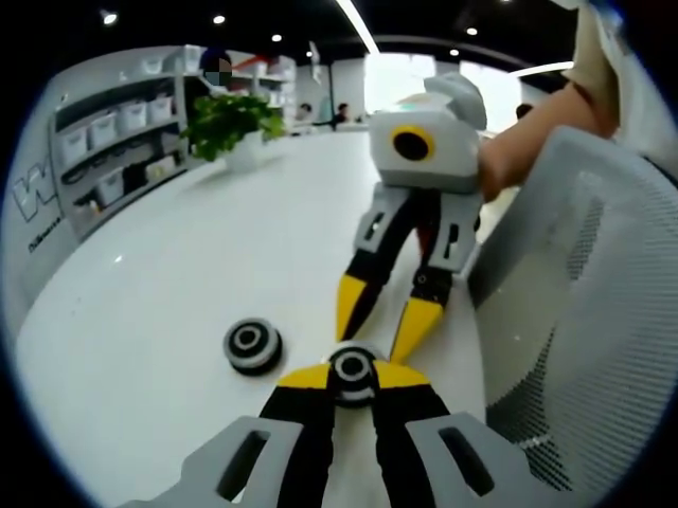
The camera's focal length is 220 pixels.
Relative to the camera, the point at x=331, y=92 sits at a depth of sixty-one inches.
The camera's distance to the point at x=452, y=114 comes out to four inches.
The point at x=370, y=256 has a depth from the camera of six inches.
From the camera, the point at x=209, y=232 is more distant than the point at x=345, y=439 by eight inches.
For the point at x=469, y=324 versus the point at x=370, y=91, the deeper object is the point at x=370, y=91.
